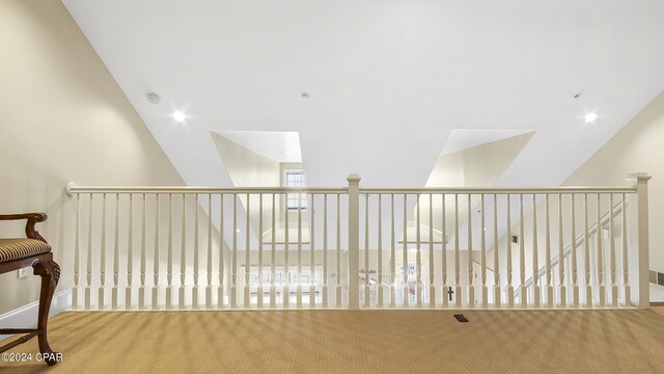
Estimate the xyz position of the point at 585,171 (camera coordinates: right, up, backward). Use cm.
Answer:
(350, 21, -432)

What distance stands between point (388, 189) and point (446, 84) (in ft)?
5.09

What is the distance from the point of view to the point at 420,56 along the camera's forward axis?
9.89 feet

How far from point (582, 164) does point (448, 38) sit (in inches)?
119

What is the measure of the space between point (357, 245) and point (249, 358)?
3.55 feet

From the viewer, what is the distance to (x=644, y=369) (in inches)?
63.1

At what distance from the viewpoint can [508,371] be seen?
5.17ft

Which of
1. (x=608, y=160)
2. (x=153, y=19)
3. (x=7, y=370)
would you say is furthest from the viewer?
(x=608, y=160)

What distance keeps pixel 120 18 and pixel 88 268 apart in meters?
2.14

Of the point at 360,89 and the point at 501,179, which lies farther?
the point at 501,179

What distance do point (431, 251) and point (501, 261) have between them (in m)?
4.97

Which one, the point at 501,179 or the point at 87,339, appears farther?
the point at 501,179

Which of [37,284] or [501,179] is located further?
[501,179]

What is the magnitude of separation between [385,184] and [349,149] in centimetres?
102

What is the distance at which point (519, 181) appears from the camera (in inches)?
184

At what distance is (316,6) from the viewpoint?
2648 mm

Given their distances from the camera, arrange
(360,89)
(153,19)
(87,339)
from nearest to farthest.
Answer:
1. (87,339)
2. (153,19)
3. (360,89)

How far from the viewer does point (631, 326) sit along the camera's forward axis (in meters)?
2.08

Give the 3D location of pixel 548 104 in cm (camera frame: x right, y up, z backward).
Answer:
(239, 91, -345)

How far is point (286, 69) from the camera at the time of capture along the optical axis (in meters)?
3.13

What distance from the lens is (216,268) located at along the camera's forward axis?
21.0 ft

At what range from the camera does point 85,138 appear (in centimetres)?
281

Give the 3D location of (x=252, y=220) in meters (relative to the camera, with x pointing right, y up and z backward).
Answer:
(-1.51, -0.64, -5.93)
